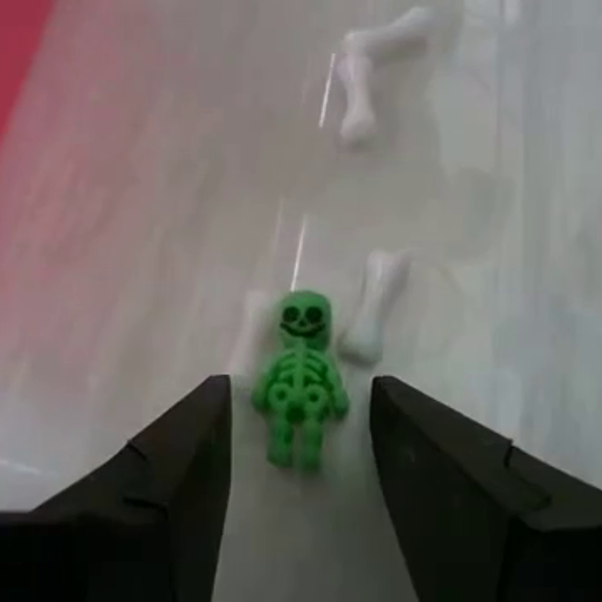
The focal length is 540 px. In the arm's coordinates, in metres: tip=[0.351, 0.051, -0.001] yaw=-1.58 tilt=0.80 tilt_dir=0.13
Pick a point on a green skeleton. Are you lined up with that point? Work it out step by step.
Green skeleton: pixel (300, 377)
Going straight down, the gripper lands at: (304, 400)
Offset right in the image ≈ 0.000 m
Offset up in the image ≈ 0.003 m
Image right, in the arm's axes = (cos(yaw), sin(yaw)) = (cos(-1.58), sin(-1.58)) = (-0.009, -1.000)
Image up, in the arm's axes = (-sin(yaw), cos(yaw)) = (1.000, -0.009)
Move = offset right × image right + offset up × image up = 0.000 × (-0.009, -1.000) + 0.003 × (1.000, -0.009) = (0.003, 0.000) m
Target = tip + move = (0.351, 0.051) + (0.003, 0.000) = (0.354, 0.051) m
Length of the move = √(0.003² + 0.000²) = 0.003 m
Lined up (within 0.02 m)? 0.003 < 0.02, so yes
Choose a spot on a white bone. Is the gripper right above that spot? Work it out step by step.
White bone: pixel (378, 305)
Going straight down, the gripper lands at: (304, 400)
Offset right in the image ≈ 0.017 m
Offset up in the image ≈ 0.020 m
Image right, in the arm's axes = (cos(yaw), sin(yaw)) = (cos(-1.58), sin(-1.58)) = (-0.009, -1.000)
Image up, in the arm's axes = (-sin(yaw), cos(yaw)) = (1.000, -0.009)
Move = offset right × image right + offset up × image up = 0.017 × (-0.009, -1.000) + 0.020 × (1.000, -0.009) = (0.020, -0.017) m
Target = tip + move = (0.351, 0.051) + (0.020, -0.017) = (0.371, 0.034) m
Length of the move = √(0.020² + (-0.017)²) = 0.026 m
Lined up (within 0.02 m)? 0.026 ≥ 0.02, so no
